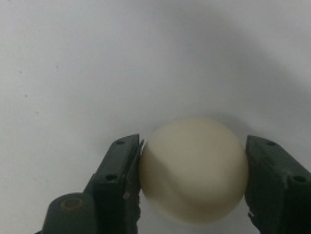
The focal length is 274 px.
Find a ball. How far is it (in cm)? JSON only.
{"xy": [192, 169], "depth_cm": 7.7}
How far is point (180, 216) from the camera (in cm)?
8.5
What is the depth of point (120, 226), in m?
0.073
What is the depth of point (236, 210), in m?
0.130
